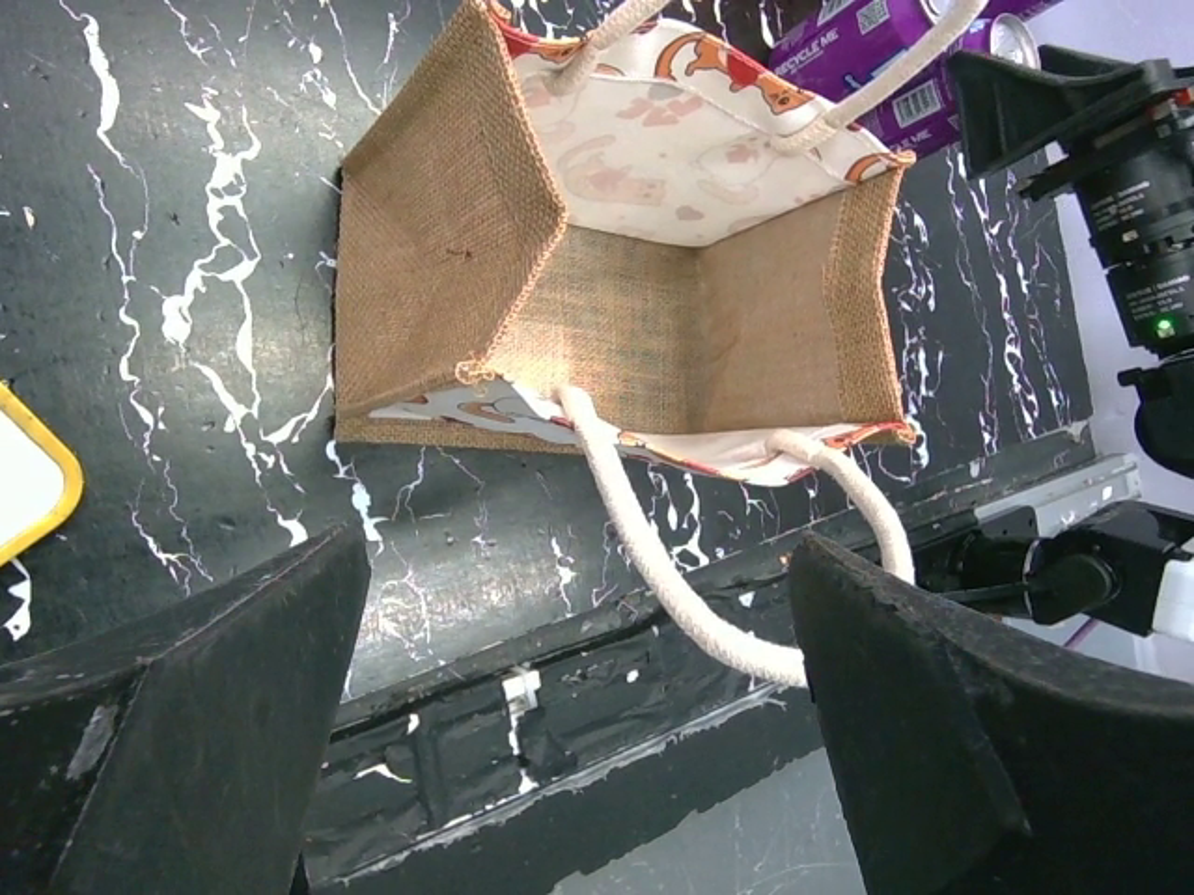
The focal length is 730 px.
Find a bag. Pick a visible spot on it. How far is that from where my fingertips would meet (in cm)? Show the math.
Where the fingertips would meet: pixel (575, 545), depth ≈ 14.9 cm
Bag: pixel (620, 213), depth ≈ 39.5 cm
Forward = object depth - fingertip depth = 39.5 - 14.9 = 24.6 cm
Right of the fingertips ≈ 2.1 cm
Down from the fingertips ≈ -14.8 cm
Total distance = √(forward² + right² + down²) = √(24.6² + 2.1² + (-14.8)²) = 28.8 cm
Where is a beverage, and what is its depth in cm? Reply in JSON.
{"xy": [918, 120], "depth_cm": 47.6}
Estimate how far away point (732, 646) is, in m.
0.188
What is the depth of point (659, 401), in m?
0.432
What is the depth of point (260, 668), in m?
0.101
